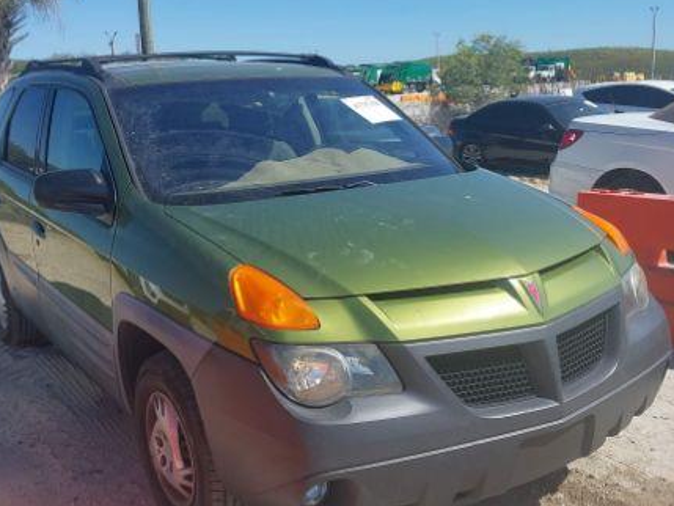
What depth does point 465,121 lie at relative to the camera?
47.4ft

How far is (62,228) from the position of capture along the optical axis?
4.00 metres

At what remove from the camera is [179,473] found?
3.16 meters

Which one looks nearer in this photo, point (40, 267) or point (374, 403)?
point (374, 403)

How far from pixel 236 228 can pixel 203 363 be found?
543 mm

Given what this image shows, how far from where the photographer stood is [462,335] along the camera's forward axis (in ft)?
8.59

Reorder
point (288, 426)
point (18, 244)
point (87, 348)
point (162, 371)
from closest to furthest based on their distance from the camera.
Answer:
point (288, 426) → point (162, 371) → point (87, 348) → point (18, 244)

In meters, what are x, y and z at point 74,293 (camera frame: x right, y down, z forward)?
(-1.23, 0.19, 3.93)

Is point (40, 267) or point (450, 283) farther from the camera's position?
point (40, 267)

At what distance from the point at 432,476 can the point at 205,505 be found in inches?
35.5

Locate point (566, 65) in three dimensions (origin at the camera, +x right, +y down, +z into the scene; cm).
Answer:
(1322, -1081, 4860)

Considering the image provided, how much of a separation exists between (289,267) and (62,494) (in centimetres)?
175

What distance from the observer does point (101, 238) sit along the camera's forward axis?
3.54 metres

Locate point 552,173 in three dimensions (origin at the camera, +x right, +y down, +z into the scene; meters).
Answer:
(2.04, -0.75, 7.98)

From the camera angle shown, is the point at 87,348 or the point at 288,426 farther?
the point at 87,348

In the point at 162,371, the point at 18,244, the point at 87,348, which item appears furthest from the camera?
the point at 18,244

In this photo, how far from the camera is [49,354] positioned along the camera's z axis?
5.53m

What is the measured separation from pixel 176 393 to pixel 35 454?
155cm

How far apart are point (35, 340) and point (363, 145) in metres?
2.84

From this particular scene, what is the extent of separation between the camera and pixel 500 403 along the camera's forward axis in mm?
2692

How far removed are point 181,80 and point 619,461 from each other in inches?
107

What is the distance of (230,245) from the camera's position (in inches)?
115

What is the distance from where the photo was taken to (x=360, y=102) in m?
4.37
